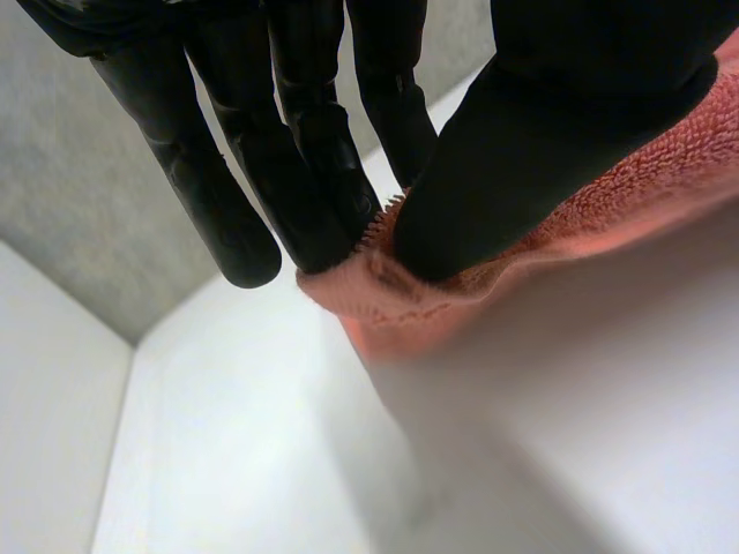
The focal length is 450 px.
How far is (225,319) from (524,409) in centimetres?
41.3

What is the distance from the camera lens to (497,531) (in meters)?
0.20

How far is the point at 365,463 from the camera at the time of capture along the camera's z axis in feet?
0.88

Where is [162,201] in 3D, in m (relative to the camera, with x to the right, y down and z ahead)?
(-0.304, -0.116, 0.659)

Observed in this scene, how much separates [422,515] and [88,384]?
470mm

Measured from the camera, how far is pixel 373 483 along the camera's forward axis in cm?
25.3

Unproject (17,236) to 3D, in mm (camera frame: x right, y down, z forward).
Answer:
(-480, -61, 611)

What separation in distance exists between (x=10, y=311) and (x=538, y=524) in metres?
0.58

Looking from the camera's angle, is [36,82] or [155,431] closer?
[155,431]

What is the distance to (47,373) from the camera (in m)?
0.48

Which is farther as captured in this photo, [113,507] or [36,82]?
[36,82]

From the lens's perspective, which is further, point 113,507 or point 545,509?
point 113,507

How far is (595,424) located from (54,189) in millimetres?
691

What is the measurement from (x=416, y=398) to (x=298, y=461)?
0.301 ft

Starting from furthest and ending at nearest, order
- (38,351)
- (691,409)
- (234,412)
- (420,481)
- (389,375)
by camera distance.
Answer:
(38,351) > (234,412) > (389,375) > (420,481) > (691,409)

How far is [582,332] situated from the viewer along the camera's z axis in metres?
0.25

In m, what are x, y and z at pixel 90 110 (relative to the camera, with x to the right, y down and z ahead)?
(-0.368, -0.225, 0.591)

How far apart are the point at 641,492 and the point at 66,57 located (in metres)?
0.72

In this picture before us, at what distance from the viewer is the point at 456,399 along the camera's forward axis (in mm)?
263

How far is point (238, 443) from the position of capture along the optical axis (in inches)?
13.94

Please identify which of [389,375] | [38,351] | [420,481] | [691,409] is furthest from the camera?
[38,351]

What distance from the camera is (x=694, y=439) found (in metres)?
0.18

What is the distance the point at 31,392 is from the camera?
1.456ft
